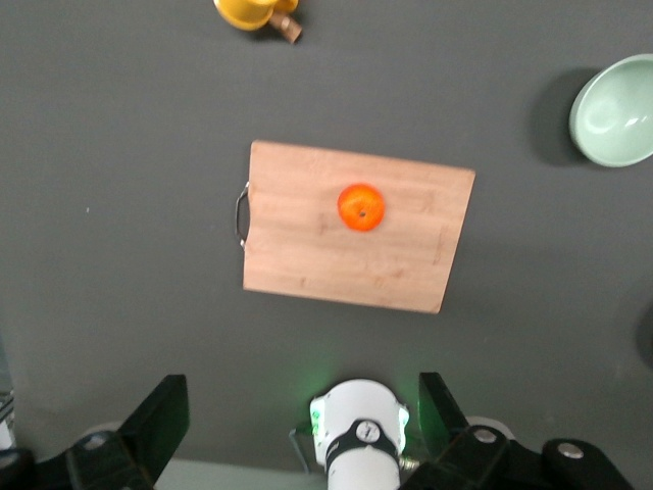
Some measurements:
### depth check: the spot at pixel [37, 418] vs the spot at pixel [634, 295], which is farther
spot at pixel [37, 418]

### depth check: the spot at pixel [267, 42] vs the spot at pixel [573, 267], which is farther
spot at pixel [573, 267]

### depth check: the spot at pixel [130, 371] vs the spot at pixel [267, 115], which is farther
spot at pixel [130, 371]

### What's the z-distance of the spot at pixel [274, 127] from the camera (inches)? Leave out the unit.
22.6

